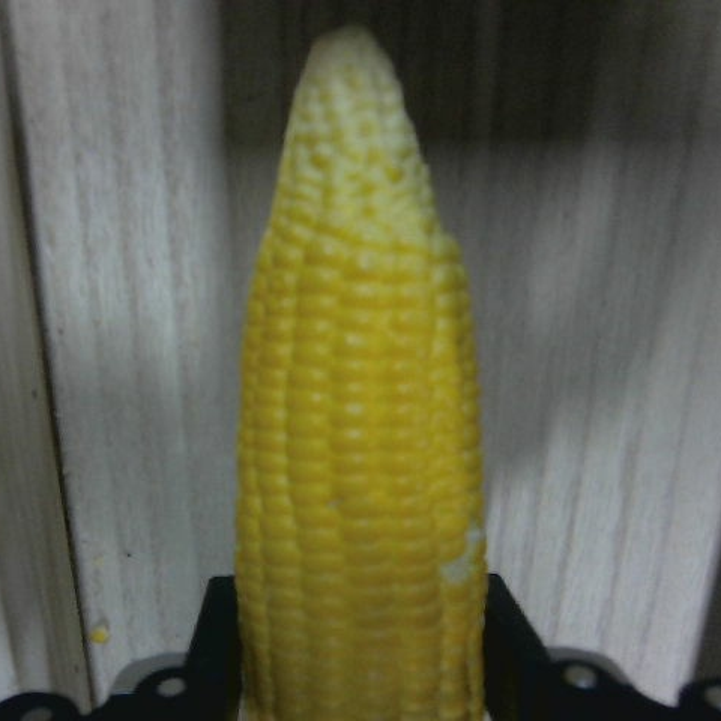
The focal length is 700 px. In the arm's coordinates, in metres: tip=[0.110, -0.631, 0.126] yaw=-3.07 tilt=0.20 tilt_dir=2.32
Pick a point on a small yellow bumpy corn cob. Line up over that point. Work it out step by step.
Small yellow bumpy corn cob: at (361, 559)
Spot straight below the gripper: (354, 613)
Offset right in the image ≈ -0.004 m
Offset up in the image ≈ 0.030 m
Image right, in the arm's axes = (cos(yaw), sin(yaw)) = (cos(-3.07), sin(-3.07)) = (-0.997, -0.072)
Image up, in the arm's axes = (-sin(yaw), cos(yaw)) = (0.072, -0.997)
Move = offset right × image right + offset up × image up = -0.004 × (-0.997, -0.072) + 0.030 × (0.072, -0.997) = (0.006, -0.030) m
Target = tip + move = (0.110, -0.631) + (0.006, -0.030) = (0.116, -0.661) m
Length of the move = √(0.006² + (-0.030)²) = 0.031 m
Lined up to begin with (within 0.02 m)? 0.031 ≥ 0.02, so no
